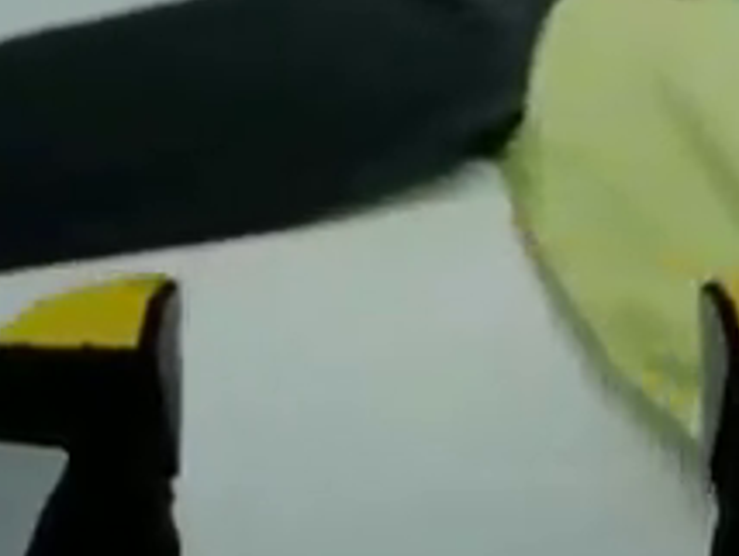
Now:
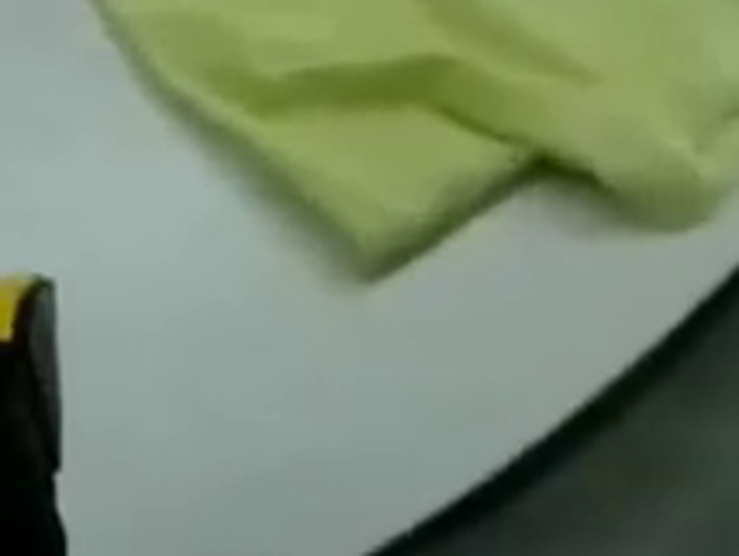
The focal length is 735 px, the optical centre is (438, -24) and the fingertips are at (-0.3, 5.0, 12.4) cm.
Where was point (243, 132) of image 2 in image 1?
[675, 419]
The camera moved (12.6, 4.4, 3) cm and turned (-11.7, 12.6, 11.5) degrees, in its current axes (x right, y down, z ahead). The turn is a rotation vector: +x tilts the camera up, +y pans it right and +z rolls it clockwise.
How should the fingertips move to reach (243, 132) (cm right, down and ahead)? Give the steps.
Same point in image 1: (675, 419)
Lens distortion: too large to triangulate
Depth ≈ 23.9 cm
Right of the camera ≈ -6.6 cm
Down from the camera ≈ 5.3 cm
From the fingertips = (right, down, depth) - fingertips = (-6.6, 5.3, 23.9) - (-0.3, 5.0, 12.4) = (-6.3, 0.3, 11.5) cm
Between the fingers? no
